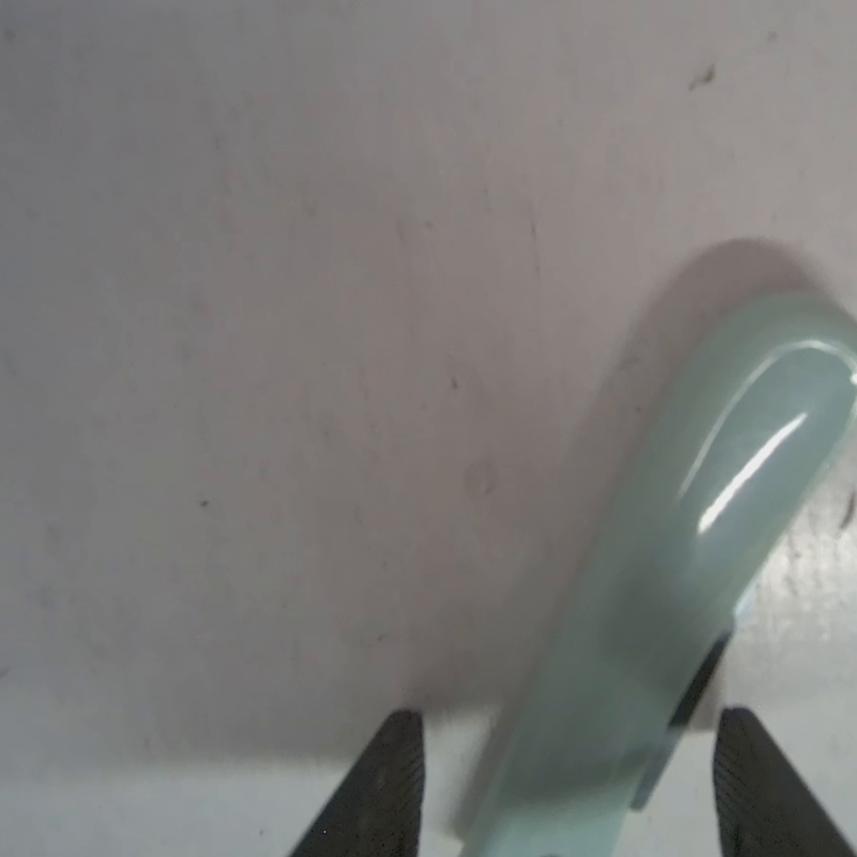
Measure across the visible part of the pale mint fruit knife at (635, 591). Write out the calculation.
Actual span ≈ 2.0 cm
Edges: (585, 563), (722, 640)
Span in the image = √((722 − 585)² + (640 − 563)²) = 157 px
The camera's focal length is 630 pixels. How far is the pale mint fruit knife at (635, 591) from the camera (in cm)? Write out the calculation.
Depth = focal length × actual span / span in the image = 630 × 2.0 / 157 = 8.0 cm
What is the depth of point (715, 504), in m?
0.078
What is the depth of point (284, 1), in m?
0.071
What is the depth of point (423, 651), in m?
0.091
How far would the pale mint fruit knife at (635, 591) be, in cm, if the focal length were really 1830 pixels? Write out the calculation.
Depth = focal length × actual span / span in the image = 1830 × 2.0 / 157 = 23.3 cm
